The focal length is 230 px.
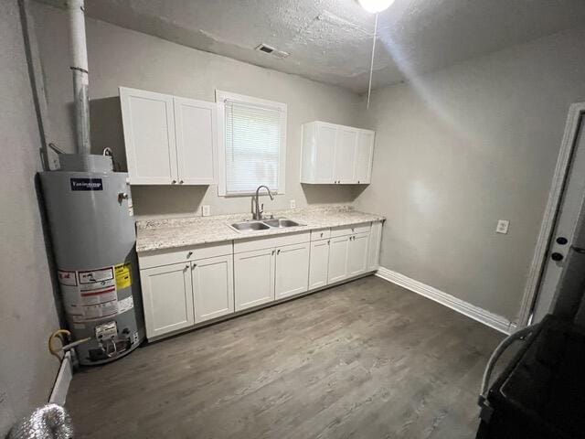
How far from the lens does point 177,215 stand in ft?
8.25

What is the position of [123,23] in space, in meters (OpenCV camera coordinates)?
(-1.42, -1.65, 1.98)

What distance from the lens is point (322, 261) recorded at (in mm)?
2926

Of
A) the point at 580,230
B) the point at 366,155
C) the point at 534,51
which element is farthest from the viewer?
the point at 366,155

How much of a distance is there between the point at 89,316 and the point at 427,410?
2466 millimetres

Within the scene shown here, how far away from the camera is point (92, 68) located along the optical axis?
198cm

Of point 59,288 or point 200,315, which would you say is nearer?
point 59,288

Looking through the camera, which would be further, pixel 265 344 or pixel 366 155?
pixel 366 155

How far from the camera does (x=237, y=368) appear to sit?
184 centimetres

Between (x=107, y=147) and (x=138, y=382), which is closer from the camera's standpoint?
(x=138, y=382)

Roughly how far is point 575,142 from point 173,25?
136 inches

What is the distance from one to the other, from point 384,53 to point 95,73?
2.66m

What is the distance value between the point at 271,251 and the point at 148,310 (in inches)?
47.0

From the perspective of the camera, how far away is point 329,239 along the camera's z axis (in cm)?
294

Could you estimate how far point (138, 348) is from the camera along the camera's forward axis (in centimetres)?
200

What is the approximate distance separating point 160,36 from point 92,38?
0.53 m

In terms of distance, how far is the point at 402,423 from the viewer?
147 cm

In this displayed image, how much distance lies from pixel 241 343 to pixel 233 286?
1.69ft

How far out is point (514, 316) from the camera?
2.31 m

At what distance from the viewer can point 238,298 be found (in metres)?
2.38

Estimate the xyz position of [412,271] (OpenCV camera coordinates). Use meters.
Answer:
(1.62, 0.70, 3.16)

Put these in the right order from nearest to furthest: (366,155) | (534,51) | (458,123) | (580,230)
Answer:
(580,230)
(534,51)
(458,123)
(366,155)

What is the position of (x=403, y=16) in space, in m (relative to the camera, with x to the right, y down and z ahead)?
(0.84, -1.54, 1.77)
